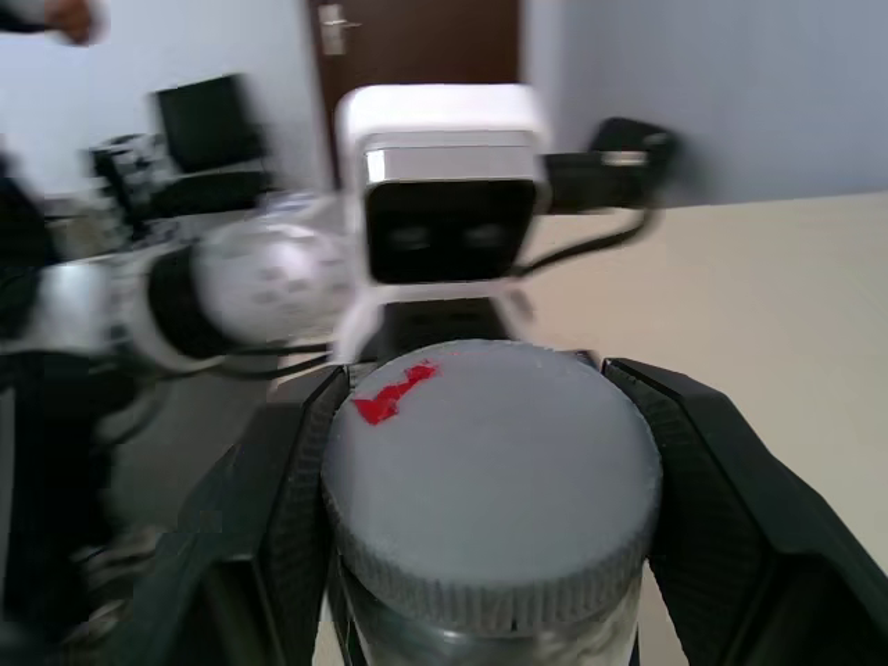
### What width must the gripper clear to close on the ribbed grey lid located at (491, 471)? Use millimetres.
It measures about 45 millimetres.

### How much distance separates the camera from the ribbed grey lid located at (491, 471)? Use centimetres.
Close to 7.4 centimetres.

